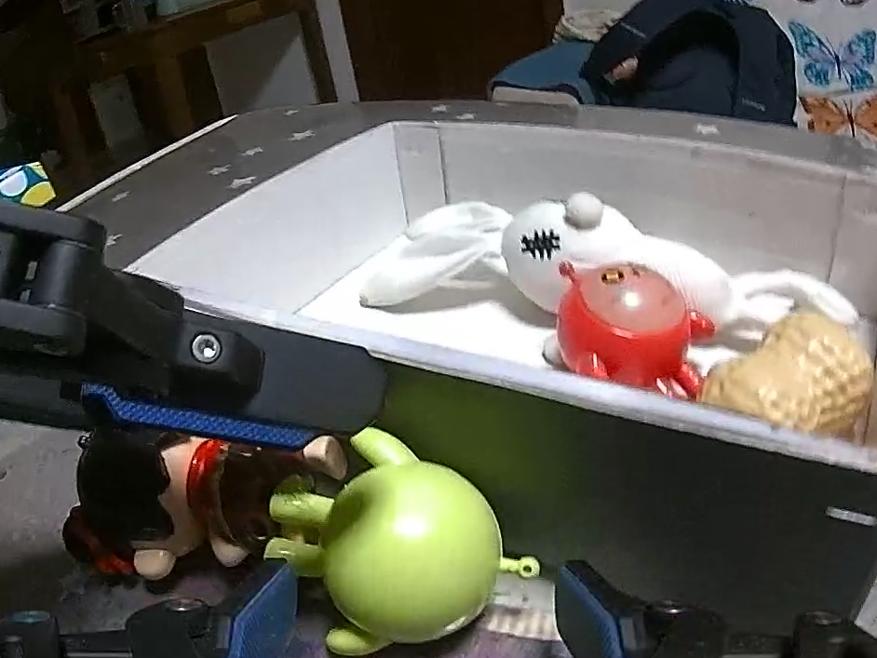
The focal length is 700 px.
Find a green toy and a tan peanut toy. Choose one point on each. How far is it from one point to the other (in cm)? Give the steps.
Green toy: at (411, 554), depth: about 16.4 cm
Tan peanut toy: at (798, 372), depth: about 19.3 cm
Offset in the image plane: about 12.8 cm
Depth offset = 19.3 - 16.4 = 2.9 cm
Straight-line distance = sqrt(offset in the image plane^2 + depth offset^2) = sqrt(12.8^2 + 2.9^2) = 13.1 cm
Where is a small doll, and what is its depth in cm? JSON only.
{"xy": [155, 498], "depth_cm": 20.5}
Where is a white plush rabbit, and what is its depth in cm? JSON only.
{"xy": [574, 247], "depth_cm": 27.2}
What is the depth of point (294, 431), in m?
0.140
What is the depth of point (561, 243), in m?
0.274
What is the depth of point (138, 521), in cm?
20.5
